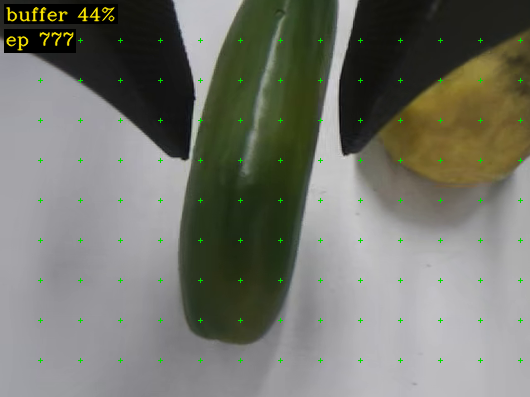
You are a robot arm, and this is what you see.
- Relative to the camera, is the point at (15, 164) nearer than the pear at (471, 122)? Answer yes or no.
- No.
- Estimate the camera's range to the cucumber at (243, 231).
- Roughly 0.138m from the viewpoint.
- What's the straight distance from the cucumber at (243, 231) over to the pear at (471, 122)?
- About 0.085m apart.
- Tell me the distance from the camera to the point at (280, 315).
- Close to 0.166m.
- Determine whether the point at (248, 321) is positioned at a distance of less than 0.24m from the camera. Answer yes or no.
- Yes.
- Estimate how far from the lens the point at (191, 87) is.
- Looks like 0.119m.
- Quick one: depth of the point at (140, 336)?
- Maybe 0.162m.
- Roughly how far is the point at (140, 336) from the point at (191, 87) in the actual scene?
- Just about 0.100m.
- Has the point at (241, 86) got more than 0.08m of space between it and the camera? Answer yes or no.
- Yes.
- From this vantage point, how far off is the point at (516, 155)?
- I'd say 0.152m.
